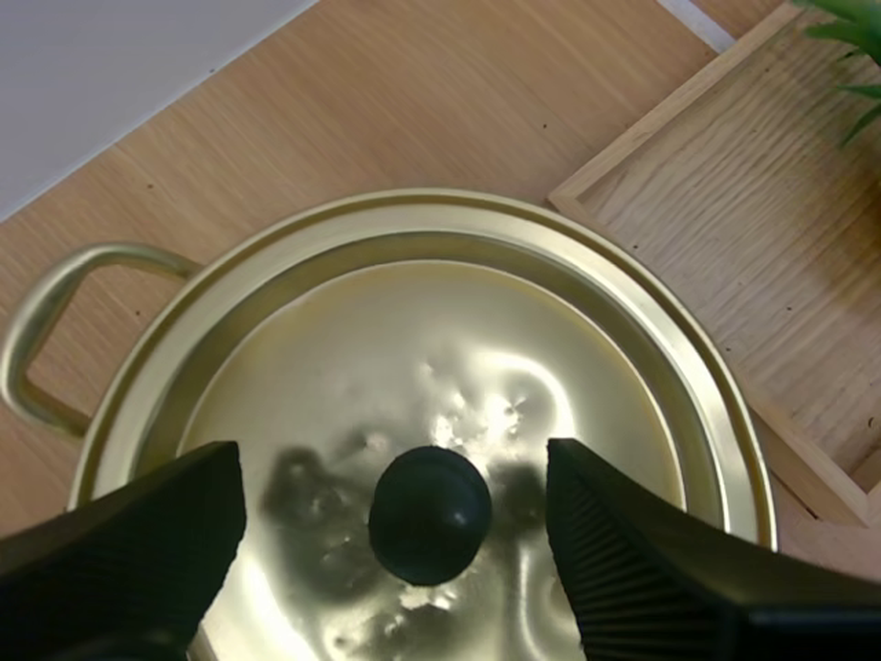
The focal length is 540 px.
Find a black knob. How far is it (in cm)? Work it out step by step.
Location: (432, 506)
Edge pixels: (376, 489), (481, 542)
Span in the image = sqrt((481 - 376)**2 + (542 - 489)**2) = 118 px
True span ~ 2.3 cm
Distance from the camera = focal length * true span / span in the image = 540 * 2.3 / 118 = 10.5 cm
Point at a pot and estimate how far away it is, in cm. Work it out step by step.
Location: (383, 324)
Edge pixels: (46, 425), (750, 425)
Span in the image = 750 - 46 = 704 px
True span ~ 17.5 cm
Distance from the camera = focal length * true span / span in the image = 540 * 17.5 / 704 = 13.4 cm
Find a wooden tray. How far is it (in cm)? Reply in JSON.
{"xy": [733, 189], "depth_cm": 22.2}
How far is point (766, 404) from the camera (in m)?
0.19
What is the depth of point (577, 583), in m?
0.10
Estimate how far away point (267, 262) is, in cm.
14.3
